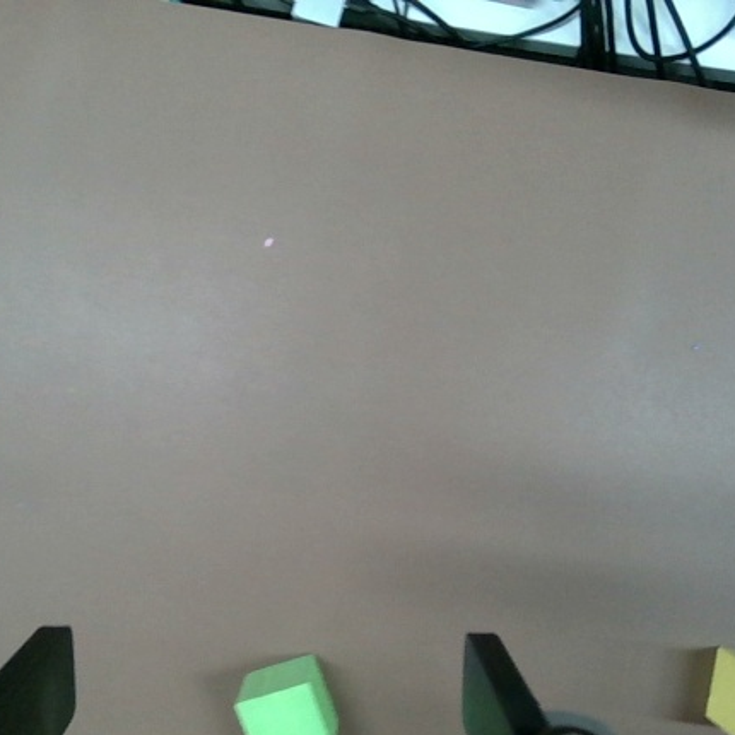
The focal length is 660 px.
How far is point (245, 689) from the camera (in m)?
0.527
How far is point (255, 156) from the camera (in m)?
0.550
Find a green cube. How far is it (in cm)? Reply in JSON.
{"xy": [284, 708], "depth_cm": 50.1}
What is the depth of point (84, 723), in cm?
56.9
